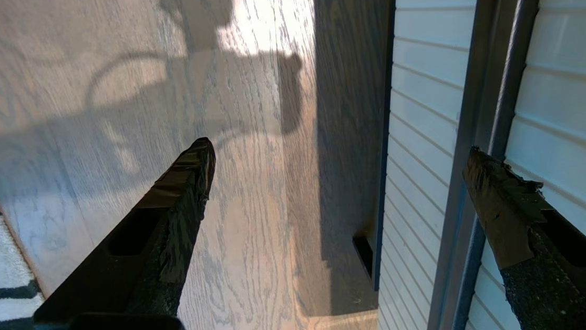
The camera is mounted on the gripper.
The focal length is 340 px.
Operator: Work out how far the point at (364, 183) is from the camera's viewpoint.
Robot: 475 mm
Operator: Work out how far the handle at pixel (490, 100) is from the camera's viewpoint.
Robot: 151 mm
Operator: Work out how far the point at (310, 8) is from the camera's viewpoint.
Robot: 385 mm
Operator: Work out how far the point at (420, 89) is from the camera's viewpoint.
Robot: 246 mm
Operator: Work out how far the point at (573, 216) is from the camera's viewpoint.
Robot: 121 mm
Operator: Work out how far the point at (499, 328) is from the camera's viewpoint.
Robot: 171 mm
